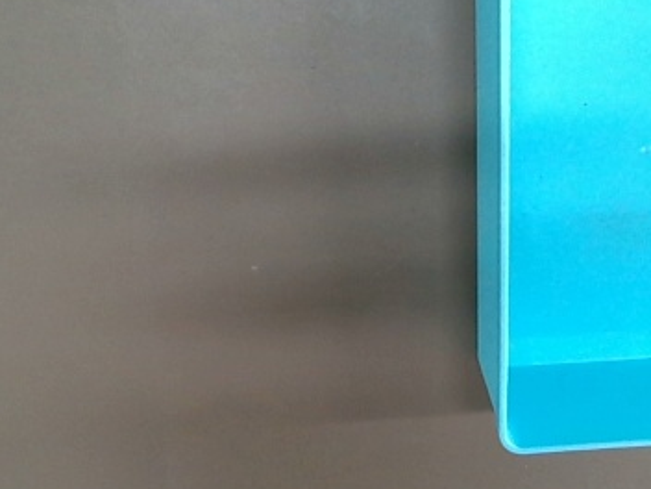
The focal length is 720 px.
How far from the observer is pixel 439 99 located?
47.7cm

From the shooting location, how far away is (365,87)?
1.554 ft

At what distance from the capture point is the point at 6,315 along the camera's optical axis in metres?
0.51

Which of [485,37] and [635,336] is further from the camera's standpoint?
[635,336]

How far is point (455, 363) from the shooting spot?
524 mm

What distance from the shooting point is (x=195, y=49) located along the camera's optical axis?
464 millimetres

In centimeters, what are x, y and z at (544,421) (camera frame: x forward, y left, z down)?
(45.1, -13.6, 11.0)

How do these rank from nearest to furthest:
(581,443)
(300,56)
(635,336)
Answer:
1. (581,443)
2. (300,56)
3. (635,336)

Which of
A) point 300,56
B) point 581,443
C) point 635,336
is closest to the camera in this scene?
point 581,443

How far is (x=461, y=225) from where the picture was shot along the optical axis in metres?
0.50

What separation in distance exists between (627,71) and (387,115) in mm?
158

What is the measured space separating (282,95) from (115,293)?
0.600ft

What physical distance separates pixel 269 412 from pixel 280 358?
0.145 ft

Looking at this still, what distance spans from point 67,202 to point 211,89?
0.420 feet

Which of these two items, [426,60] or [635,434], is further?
[426,60]

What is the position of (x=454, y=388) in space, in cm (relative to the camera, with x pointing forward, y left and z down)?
(52.9, -9.4, 10.5)

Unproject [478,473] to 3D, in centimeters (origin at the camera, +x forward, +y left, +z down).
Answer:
(54.7, -11.6, 17.4)

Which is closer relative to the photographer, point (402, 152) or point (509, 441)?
point (509, 441)

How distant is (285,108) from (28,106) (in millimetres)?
173

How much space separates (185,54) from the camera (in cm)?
46.5

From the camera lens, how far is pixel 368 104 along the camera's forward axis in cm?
47.7

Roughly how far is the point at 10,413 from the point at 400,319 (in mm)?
302

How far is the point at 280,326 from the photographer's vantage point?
0.51 metres
